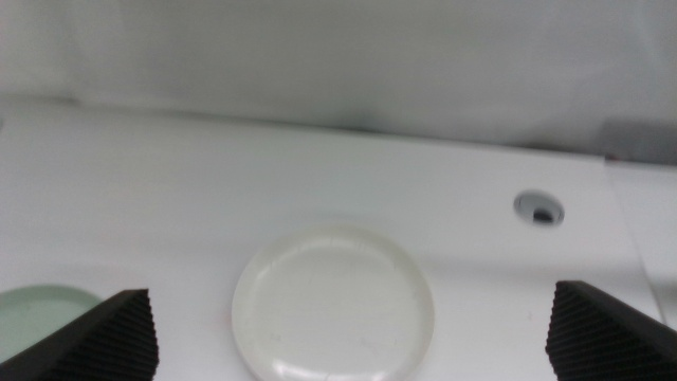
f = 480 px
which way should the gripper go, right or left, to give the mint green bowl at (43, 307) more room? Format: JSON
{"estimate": "right"}
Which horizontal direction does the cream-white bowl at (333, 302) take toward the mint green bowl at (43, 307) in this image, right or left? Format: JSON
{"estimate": "left"}
